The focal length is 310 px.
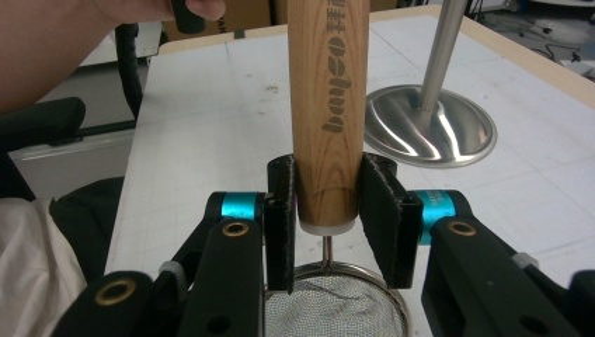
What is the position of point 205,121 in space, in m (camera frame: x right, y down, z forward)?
(-0.108, -0.055, 0.359)

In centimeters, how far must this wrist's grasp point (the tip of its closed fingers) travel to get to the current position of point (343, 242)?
13.5

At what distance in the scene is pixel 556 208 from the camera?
247 millimetres

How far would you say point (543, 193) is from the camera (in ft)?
0.852

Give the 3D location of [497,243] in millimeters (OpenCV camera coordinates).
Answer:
(42, 16, 64)

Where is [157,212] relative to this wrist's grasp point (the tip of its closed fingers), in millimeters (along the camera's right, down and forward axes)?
(-130, 32, 153)

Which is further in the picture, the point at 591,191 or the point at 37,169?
the point at 37,169

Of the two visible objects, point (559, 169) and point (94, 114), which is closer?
point (559, 169)

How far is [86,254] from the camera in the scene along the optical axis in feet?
1.073

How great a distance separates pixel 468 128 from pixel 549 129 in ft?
0.298

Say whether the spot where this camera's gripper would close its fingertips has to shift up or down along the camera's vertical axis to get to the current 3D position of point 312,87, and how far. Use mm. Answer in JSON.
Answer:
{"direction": "up", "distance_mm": 30}

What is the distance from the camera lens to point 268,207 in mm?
77

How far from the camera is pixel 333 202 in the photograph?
0.332ft

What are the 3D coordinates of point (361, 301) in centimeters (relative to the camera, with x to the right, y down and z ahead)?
(2.2, 4.5, 10.3)

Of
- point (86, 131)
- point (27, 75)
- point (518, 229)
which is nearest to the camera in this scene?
point (518, 229)

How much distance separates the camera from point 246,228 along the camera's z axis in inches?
2.72

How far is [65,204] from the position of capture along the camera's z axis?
37.6 cm

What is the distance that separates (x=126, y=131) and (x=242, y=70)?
126.0 cm

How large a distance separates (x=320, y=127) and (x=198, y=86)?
1.219 feet

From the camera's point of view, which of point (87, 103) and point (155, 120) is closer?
point (155, 120)

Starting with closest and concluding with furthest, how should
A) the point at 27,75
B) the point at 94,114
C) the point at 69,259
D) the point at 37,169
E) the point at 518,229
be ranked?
the point at 518,229
the point at 27,75
the point at 69,259
the point at 37,169
the point at 94,114

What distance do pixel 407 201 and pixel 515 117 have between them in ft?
1.130

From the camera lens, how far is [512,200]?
256 mm

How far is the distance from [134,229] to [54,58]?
184mm

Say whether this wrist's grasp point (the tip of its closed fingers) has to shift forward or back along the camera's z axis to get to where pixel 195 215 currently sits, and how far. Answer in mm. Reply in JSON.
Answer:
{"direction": "forward", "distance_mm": 148}

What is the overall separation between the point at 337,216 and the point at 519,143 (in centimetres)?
29.4

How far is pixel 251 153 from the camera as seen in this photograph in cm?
31.4
